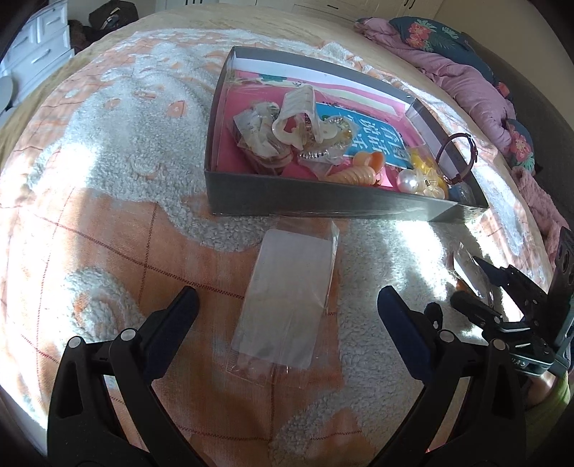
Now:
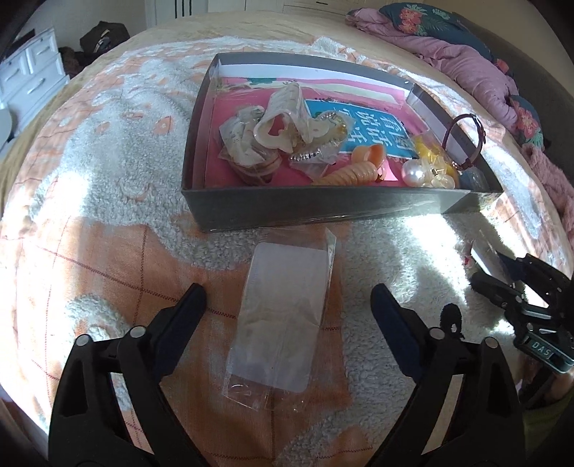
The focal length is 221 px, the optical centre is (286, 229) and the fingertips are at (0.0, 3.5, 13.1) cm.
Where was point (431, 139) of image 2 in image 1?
[426, 153]
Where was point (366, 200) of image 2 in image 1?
[364, 201]
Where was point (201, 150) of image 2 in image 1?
[217, 136]
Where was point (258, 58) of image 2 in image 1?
[271, 56]
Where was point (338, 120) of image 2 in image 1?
[345, 125]
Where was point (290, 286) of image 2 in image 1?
[297, 271]
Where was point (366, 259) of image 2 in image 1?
[361, 254]
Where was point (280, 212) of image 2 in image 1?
[290, 203]
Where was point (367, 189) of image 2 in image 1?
[367, 191]
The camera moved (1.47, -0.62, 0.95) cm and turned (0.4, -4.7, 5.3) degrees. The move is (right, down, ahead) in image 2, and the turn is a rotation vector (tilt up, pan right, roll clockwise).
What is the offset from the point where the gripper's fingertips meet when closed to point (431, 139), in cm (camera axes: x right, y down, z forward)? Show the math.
Same point in image 1: (426, 153)
Lens distortion: too large to triangulate
Estimated depth ≈ 19.1 cm
Right of the camera ≈ 16.0 cm
Down from the camera ≈ -9.8 cm
From the fingertips = (right, down, depth) - fingertips = (16.0, -9.8, 19.1) - (0.0, 3.5, 13.1) = (16.0, -13.3, 6.0) cm
Would the fingertips close on that exact spot? no
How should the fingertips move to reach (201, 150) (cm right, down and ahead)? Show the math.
Same point in image 1: (217, 136)
Lens distortion: significant, but it mostly cancels in the depth
Corrected for the turn = (217, 136) rotated by (-0.4, 4.7, -5.3) degrees = (229, 146)
Shift in x = 229 - 201 = 28 px
Pixels from centre = 229 - 286 = -57 px
Depth = (focal length · move right - pixels from centre · move ahead) / shift = (221 · 1.47 - (-57) · 0.95) / 28 = (324.87 - (-54.15)) / 28 = 379.02 / 28 = 13.5 cm
Right of the camera ≈ -5.7 cm
Down from the camera ≈ -5.3 cm
From the fingertips = (right, down, depth) - fingertips = (-5.7, -5.3, 13.5) - (0.0, 3.5, 13.1) = (-5.7, -8.8, 0.4) cm
Would the fingertips close on that exact spot? no
